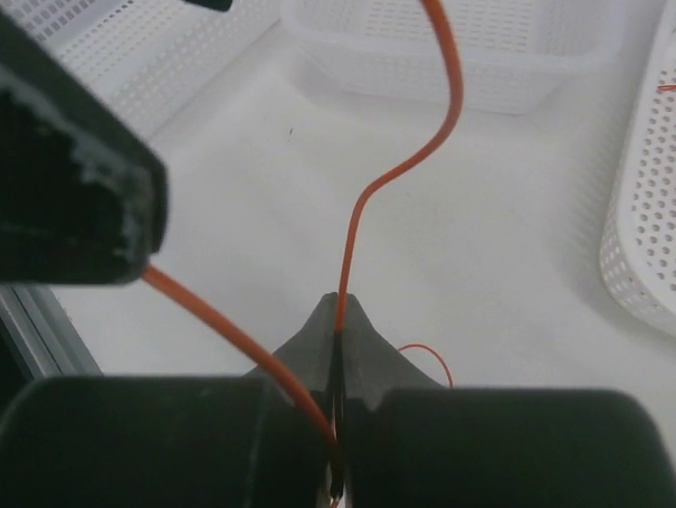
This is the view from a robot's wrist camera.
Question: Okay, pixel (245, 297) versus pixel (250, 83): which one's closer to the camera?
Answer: pixel (245, 297)

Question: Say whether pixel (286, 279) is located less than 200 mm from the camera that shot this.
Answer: no

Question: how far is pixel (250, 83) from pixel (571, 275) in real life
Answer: 371 mm

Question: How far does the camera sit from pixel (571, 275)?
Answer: 377 mm

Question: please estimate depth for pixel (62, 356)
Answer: 385 mm

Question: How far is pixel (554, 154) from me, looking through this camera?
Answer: 420 mm

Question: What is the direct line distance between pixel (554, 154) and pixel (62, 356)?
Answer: 487 mm

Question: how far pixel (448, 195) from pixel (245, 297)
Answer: 208 mm

